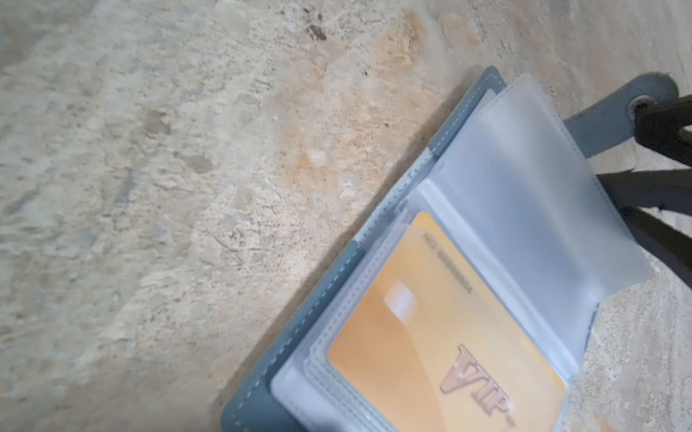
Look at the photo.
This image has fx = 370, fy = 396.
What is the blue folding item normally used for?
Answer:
It is normally used to hold and carry cards.
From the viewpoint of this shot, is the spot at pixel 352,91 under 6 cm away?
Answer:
no
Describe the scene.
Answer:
A blue card wallet lies open on a mottled beige and grey stone-like surface, with a gold card in one of its clear sleeves. Dark gripper fingers reach in from the right, near the wallet's strap.
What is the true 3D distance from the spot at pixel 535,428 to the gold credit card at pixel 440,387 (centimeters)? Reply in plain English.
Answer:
That's roughly 4.6 cm.
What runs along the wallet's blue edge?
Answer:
A line of light-coloured stitching runs along the edge.
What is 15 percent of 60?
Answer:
9
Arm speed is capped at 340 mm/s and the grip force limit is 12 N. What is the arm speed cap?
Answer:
340 mm/s
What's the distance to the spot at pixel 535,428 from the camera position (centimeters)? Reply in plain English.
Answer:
About 12.3 cm from the camera.
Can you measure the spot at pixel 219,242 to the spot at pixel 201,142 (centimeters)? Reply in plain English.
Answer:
The distance is about 2.5 cm.
